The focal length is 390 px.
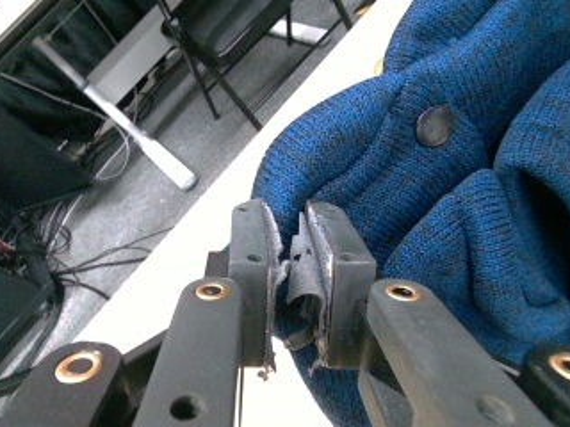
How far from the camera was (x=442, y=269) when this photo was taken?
11.0 centimetres

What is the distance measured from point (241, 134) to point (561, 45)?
1.393 meters

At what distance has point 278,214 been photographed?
98mm

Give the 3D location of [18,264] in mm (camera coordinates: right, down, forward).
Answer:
(-1043, 199, 1425)

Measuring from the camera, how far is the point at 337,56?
431mm

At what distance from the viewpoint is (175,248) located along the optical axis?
0.387m

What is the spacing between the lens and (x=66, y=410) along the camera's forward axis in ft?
0.157

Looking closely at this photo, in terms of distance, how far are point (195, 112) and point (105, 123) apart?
0.500m

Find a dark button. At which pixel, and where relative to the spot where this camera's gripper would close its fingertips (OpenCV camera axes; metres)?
(435,125), offset (0.043, -0.033, 0.002)

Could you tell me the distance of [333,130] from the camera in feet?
0.310

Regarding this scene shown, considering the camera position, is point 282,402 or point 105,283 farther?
point 105,283

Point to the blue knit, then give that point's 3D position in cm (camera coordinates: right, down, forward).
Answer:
[501,221], at (5.9, 0.2, 11.1)

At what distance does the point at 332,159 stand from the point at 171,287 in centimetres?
30.5

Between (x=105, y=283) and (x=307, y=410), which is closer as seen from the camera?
(x=307, y=410)

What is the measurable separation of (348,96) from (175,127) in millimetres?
1711

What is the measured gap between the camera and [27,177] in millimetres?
1505

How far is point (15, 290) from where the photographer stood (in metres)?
1.274

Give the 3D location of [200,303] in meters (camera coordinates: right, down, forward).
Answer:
(-0.015, 0.016, 0.067)

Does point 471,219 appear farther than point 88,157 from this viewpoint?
No
